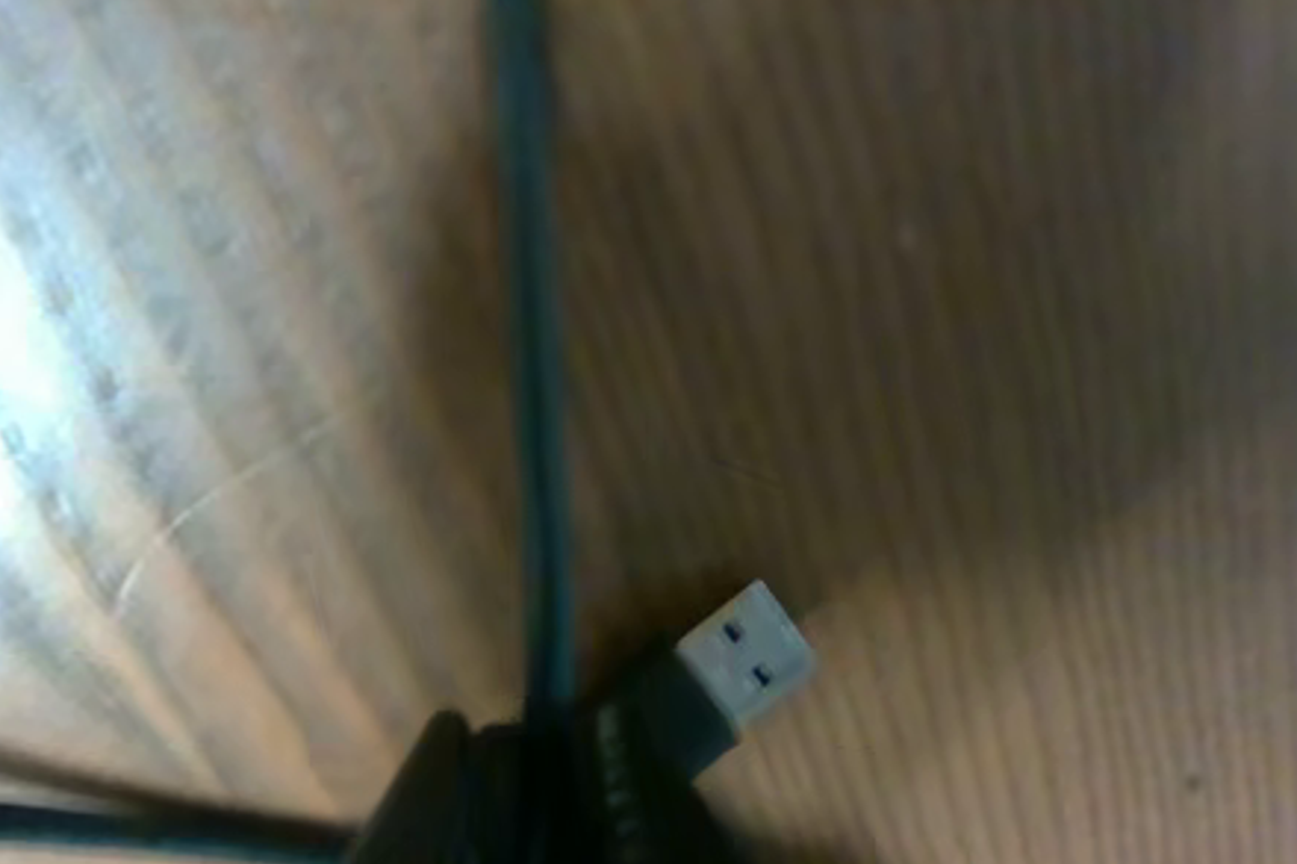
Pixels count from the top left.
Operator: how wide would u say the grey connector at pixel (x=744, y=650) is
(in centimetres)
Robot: 1.3cm.
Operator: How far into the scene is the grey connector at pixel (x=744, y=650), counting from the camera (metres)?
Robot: 0.113m.
